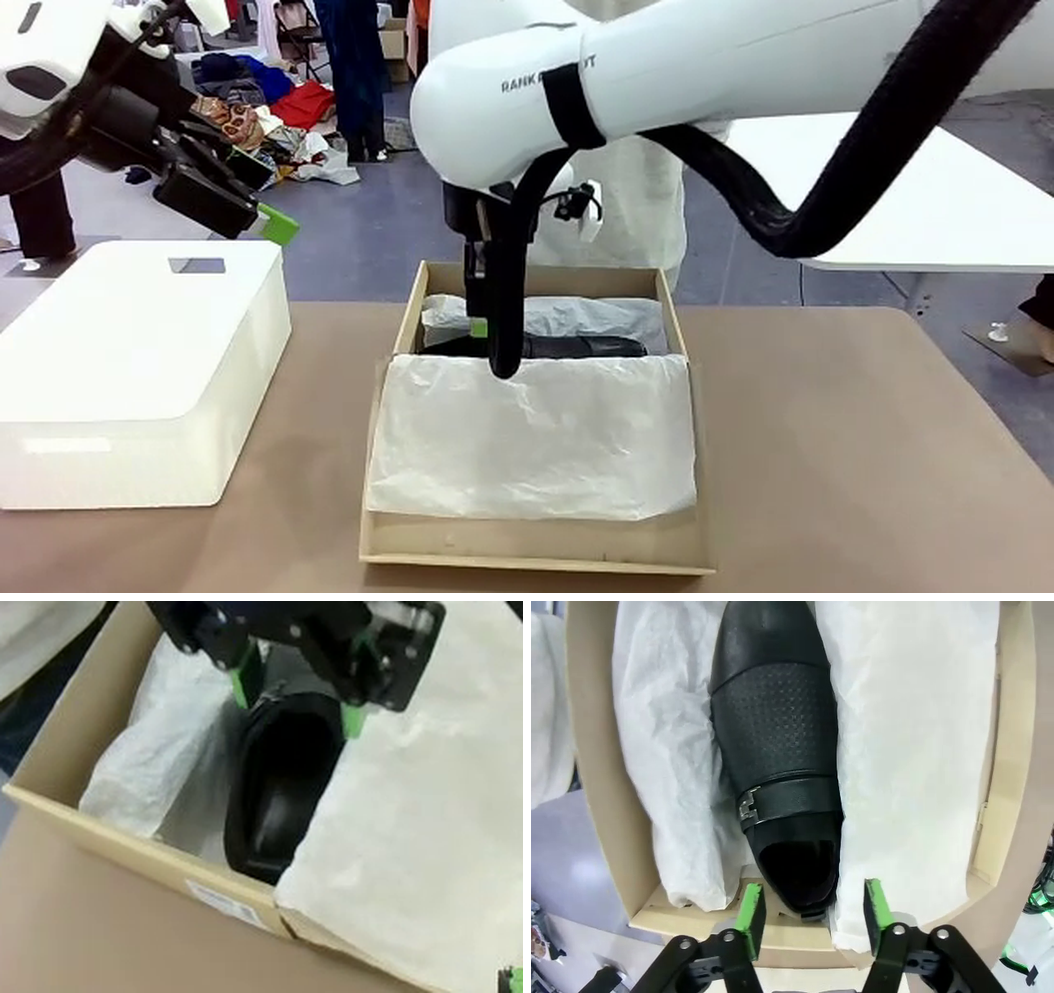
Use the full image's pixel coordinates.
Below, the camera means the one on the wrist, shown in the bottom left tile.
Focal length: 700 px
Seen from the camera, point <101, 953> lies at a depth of 53.1 centimeters.
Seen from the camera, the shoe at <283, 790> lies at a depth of 45.5 centimeters.
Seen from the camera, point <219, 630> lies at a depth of 31.7 centimeters.
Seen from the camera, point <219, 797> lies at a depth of 52.8 centimeters.
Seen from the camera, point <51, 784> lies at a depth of 50.6 centimeters.
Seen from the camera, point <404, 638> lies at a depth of 28.9 centimeters.
